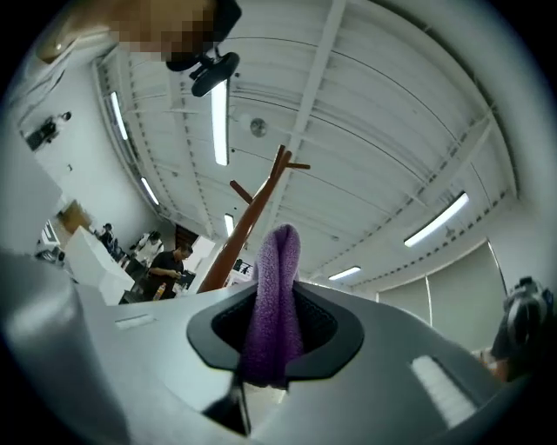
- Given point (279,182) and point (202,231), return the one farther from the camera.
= point (202,231)
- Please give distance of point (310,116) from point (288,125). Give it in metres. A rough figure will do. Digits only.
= 0.3
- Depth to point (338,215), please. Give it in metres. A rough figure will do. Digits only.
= 2.1
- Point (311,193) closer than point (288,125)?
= Nope
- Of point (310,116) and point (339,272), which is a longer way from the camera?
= point (339,272)
